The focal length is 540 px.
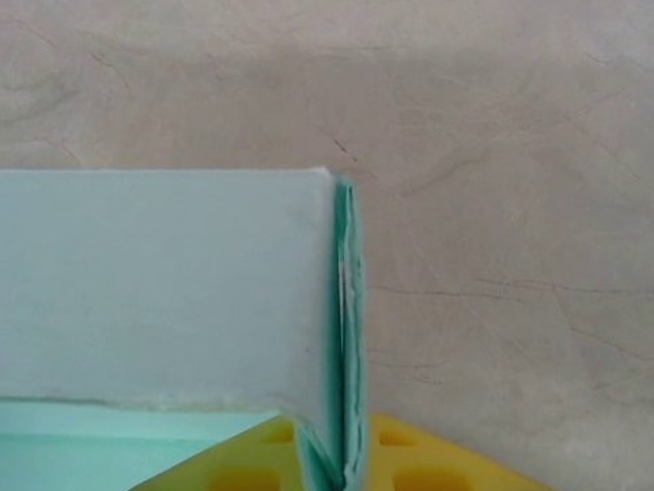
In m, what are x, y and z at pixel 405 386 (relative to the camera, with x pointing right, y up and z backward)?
(0.032, -0.057, -0.215)

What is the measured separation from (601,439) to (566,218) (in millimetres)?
85

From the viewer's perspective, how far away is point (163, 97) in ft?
1.022

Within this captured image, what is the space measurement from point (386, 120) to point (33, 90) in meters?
0.246

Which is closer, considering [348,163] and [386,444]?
[386,444]

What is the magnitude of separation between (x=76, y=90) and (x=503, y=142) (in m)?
0.264

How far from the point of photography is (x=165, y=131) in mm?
302

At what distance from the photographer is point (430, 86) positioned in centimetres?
25.8

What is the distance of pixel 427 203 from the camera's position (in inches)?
9.38

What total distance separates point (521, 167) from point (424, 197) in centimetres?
4.3

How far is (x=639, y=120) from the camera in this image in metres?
0.221

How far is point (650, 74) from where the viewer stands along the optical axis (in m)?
0.226

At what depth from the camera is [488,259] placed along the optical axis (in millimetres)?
221

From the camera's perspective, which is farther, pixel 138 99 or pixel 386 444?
pixel 138 99

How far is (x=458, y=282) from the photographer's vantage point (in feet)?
0.730

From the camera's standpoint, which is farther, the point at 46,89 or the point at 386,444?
the point at 46,89

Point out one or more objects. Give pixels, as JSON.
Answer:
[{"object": "box", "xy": [106, 280]}]

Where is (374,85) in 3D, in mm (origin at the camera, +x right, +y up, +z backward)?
(24, 81, -268)
